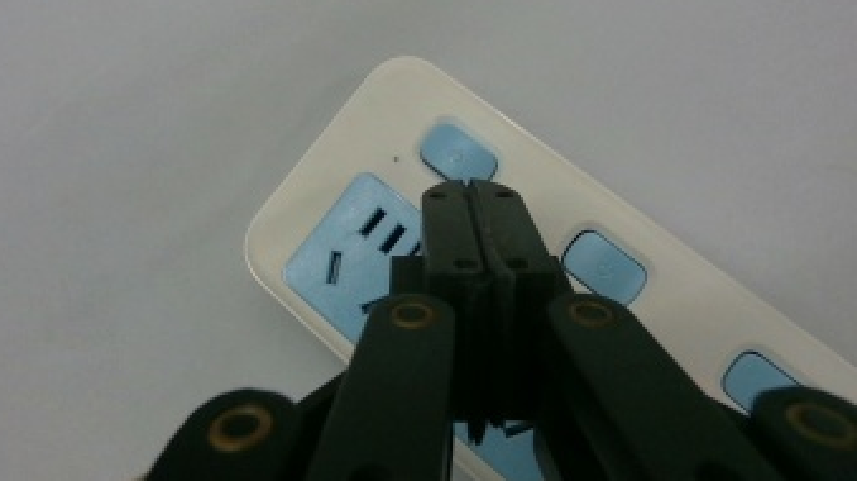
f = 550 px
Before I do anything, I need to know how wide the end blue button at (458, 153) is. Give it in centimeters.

1.2 cm

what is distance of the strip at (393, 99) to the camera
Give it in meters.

The strip at (393, 99) sits about 0.140 m away.

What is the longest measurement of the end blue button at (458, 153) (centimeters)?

I'd guess 1.8 cm.

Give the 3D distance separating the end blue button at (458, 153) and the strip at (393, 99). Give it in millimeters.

22 mm

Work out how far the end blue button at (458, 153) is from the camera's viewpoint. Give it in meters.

The end blue button at (458, 153) sits about 0.134 m away.

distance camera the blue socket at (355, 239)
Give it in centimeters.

Close to 13.5 cm.

